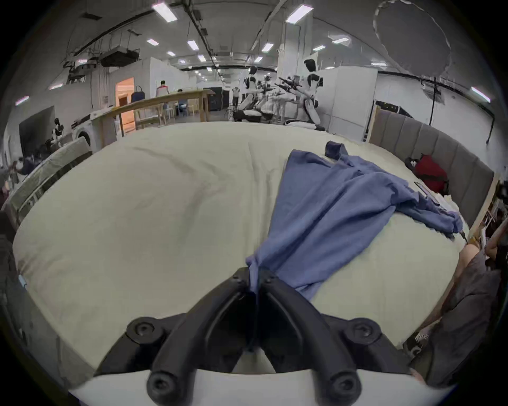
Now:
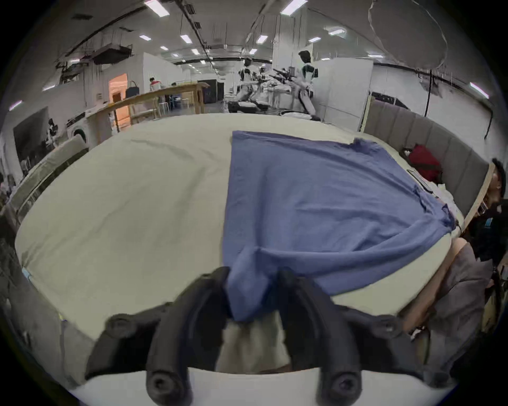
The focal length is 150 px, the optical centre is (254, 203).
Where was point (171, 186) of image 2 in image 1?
[169, 202]
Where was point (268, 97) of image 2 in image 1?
[273, 106]
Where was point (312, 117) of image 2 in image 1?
[316, 127]
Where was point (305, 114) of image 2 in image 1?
[309, 123]
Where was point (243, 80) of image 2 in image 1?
[249, 88]
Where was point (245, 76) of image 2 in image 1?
[250, 84]
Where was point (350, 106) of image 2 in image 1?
[355, 115]
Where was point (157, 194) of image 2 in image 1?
[154, 211]
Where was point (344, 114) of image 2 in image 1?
[348, 123]
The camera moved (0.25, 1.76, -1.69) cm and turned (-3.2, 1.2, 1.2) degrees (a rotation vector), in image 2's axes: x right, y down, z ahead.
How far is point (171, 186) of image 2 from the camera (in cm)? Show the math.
Same point in image 1: (169, 202)
Lens distortion: too large to triangulate
Depth by eye ≈ 21.1 cm
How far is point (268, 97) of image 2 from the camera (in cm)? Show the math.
Same point in image 1: (273, 106)
Lens distortion: too large to triangulate
Depth by eye ≈ 399.1 cm
